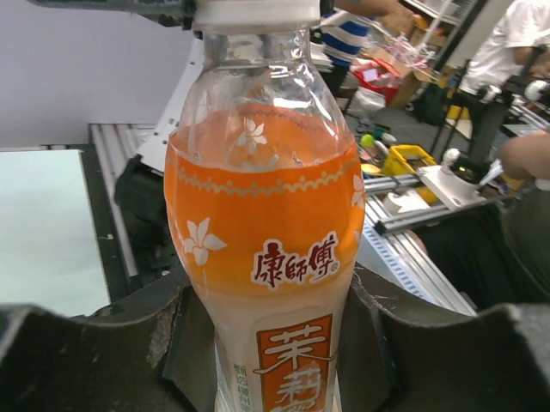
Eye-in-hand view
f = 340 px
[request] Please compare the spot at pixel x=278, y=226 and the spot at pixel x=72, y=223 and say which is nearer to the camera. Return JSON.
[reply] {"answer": "spot at pixel x=278, y=226"}
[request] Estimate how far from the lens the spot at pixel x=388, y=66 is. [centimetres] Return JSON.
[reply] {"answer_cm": 289.9}
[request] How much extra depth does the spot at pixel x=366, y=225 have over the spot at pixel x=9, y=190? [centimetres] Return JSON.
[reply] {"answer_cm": 22.9}
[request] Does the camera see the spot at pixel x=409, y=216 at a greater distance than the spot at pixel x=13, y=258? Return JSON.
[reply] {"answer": true}
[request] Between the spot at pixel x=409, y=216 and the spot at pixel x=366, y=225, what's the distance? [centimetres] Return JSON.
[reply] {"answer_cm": 11.4}
